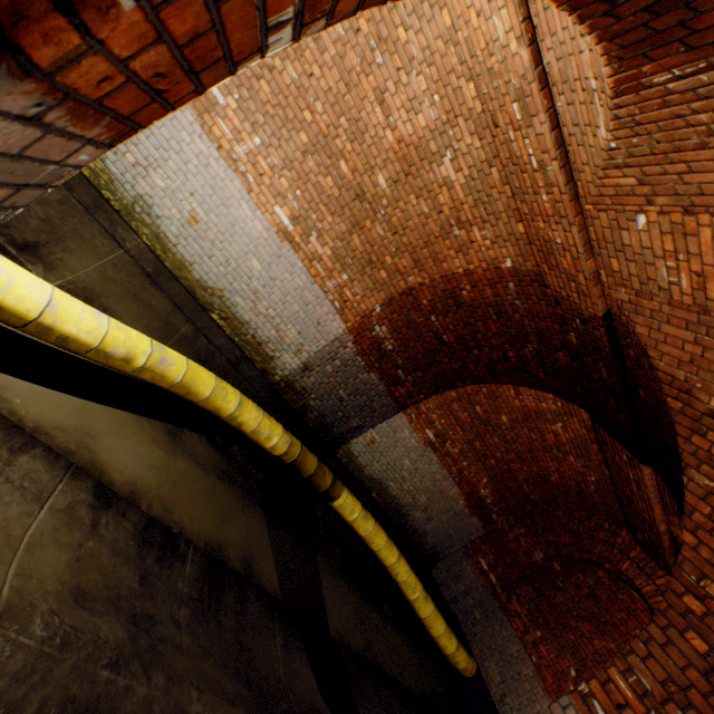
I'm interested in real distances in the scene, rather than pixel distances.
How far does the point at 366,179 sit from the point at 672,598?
17.9 ft

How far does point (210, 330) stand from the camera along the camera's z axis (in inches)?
220

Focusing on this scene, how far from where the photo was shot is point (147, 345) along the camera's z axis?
3.51m

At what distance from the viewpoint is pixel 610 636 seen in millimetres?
7016

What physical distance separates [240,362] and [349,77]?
13.8 feet

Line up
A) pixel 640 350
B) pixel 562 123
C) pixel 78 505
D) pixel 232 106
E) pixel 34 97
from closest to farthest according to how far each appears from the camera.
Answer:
pixel 34 97
pixel 78 505
pixel 562 123
pixel 640 350
pixel 232 106

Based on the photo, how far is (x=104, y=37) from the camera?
0.52 metres

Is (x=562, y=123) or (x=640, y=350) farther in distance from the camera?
(x=640, y=350)

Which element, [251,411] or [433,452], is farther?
[433,452]

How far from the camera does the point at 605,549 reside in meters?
7.60

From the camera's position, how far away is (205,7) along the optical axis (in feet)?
1.93

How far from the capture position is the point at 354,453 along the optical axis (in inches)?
286

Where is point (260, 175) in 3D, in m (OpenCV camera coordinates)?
(-1.34, -2.51, 4.95)

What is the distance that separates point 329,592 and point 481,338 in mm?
4619

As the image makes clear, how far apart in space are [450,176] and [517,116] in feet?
4.44

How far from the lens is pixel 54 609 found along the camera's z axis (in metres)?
1.86

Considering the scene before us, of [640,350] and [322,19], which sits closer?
[322,19]

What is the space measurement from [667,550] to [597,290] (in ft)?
17.9

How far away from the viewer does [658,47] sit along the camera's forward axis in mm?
1494

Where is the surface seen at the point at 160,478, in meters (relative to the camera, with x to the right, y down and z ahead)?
(-2.01, 1.24, 3.65)

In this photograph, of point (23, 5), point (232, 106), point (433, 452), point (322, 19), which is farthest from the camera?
point (433, 452)

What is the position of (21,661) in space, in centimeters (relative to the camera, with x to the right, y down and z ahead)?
(-149, 135, 159)

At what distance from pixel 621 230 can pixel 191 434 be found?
5070 millimetres
